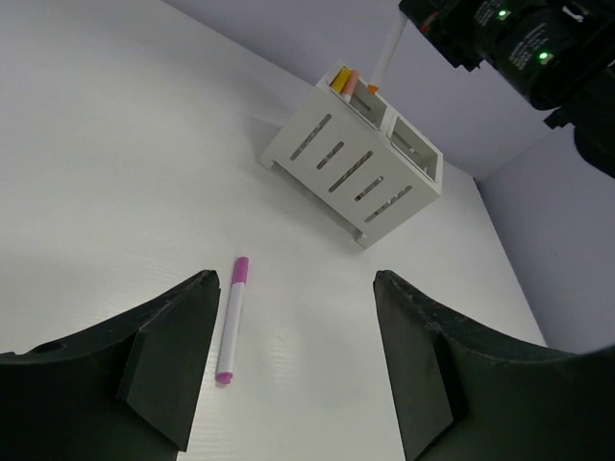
Tell me how far into the scene the box at 336,168 sits, measured from the camera. Tell me briefly. Roughly 44.9 cm from the viewpoint.
Tell me how far into the scene the magenta-capped pen at 232,318 sits, measured from the camera. Tell me briefly. Roughly 33.9 cm from the viewpoint.
Tell me how far into the scene the desk at 97,144 sits, measured from the camera. Tell me briefly. Roughly 35.3 cm from the viewpoint.
Tell me how far into the scene point 9,222 sits, measured from the camera. Tell me briefly. Roughly 27.6 cm from the viewpoint.
